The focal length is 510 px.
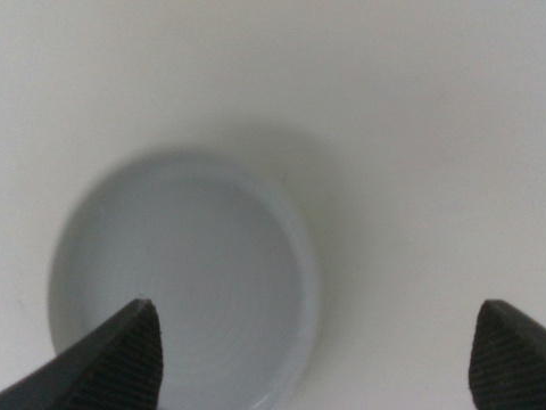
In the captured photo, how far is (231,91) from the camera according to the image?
1.226 feet

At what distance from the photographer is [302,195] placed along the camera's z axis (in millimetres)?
350

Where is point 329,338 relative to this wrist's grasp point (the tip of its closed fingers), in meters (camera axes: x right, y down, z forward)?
(0.027, 0.056, 0.218)

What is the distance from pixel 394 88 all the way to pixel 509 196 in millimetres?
101

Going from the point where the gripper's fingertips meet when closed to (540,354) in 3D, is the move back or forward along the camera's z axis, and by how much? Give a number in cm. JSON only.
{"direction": "back", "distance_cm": 2.9}

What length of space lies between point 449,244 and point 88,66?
0.985 ft

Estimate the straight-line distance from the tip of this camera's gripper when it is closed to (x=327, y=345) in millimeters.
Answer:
227

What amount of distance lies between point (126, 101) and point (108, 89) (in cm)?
1.9

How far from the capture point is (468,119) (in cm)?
32.5

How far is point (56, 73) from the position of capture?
0.416 m

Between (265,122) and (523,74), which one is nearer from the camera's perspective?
(523,74)

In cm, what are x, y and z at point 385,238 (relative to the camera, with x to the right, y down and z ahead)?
(7.3, 2.2, 33.2)

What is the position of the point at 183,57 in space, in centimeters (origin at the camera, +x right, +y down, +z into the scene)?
(-6.6, -11.0, 38.6)

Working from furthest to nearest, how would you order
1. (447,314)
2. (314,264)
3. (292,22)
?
(292,22)
(314,264)
(447,314)

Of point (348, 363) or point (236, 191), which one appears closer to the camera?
point (348, 363)

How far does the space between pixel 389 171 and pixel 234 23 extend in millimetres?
157

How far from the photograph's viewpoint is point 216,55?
14.94 inches

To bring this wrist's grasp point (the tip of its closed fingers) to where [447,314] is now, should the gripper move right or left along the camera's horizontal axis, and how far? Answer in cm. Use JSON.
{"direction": "right", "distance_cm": 9.8}

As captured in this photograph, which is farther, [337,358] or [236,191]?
[236,191]

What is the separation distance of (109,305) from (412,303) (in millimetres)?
212

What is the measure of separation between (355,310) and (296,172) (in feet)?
0.328

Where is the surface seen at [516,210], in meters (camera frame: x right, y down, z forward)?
(0.149, 0.003, 0.311)

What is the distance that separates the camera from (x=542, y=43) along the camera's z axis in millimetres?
317

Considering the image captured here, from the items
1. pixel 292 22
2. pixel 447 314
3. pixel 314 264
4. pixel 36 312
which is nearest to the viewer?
pixel 447 314

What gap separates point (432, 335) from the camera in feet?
1.044

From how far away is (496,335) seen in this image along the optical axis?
0.342 feet

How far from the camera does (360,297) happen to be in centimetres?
33.3
